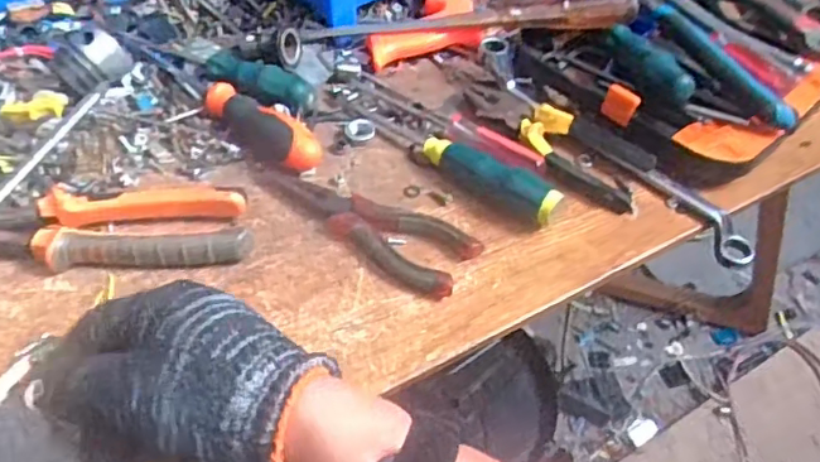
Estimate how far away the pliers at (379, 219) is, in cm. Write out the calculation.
Edges: (259, 173), (453, 284)
Real size across the line of sight ≈ 14.9 cm
Apparent size = √((453 − 259)² + (284 − 173)²) = 224 px
Focal length ≈ 720 px
Depth = focal length × real size / apparent size = 720 × 14.9 / 224 = 47.9 cm
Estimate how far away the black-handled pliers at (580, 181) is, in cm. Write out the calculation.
Edges: (461, 90), (634, 205)
Real size across the line of sight ≈ 15.7 cm
Apparent size = √((634 − 461)² + (205 − 90)²) = 208 px
Depth = focal length × real size / apparent size = 720 × 15.7 / 208 = 54.3 cm
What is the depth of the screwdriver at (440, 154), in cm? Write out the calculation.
Edges: (343, 101), (553, 217)
Real size across the line of sight ≈ 17.4 cm
Apparent size = √((553 − 343)² + (217 − 101)²) = 240 px
Depth = focal length × real size / apparent size = 720 × 17.4 / 240 = 52.2 cm
